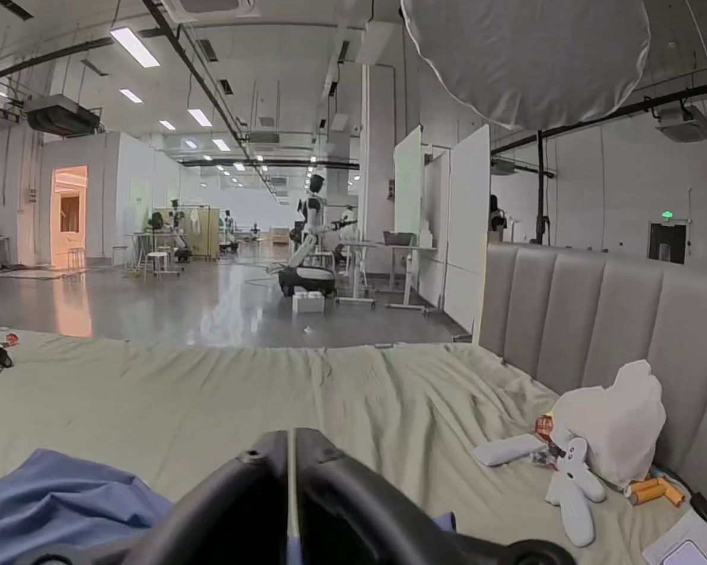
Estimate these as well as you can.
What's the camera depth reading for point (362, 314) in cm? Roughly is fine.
About 351 cm.

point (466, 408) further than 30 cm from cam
yes

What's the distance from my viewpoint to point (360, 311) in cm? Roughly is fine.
Roughly 362 cm from the viewpoint.

